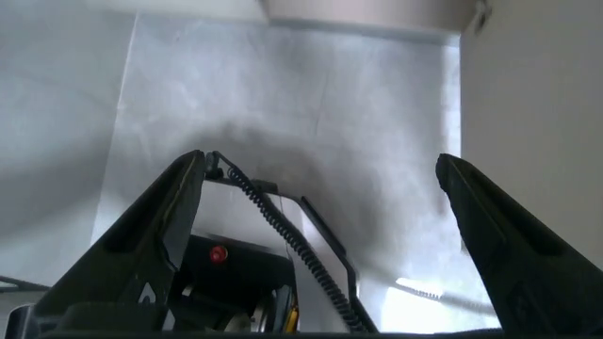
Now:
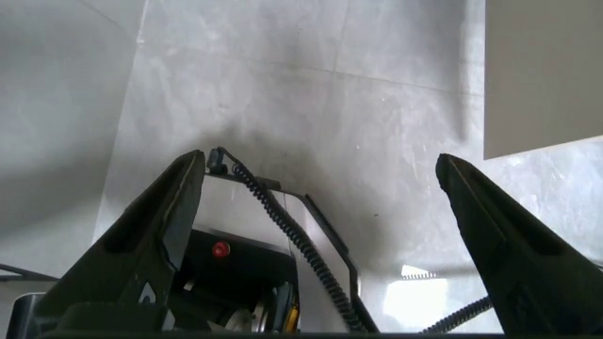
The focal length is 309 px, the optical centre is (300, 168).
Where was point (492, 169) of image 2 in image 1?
hidden
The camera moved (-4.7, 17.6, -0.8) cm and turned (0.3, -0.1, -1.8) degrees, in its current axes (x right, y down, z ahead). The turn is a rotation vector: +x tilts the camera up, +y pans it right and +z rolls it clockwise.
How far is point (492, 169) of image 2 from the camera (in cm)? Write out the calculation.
In image 1: hidden, so can't triangulate
Depth ≈ 66.1 cm
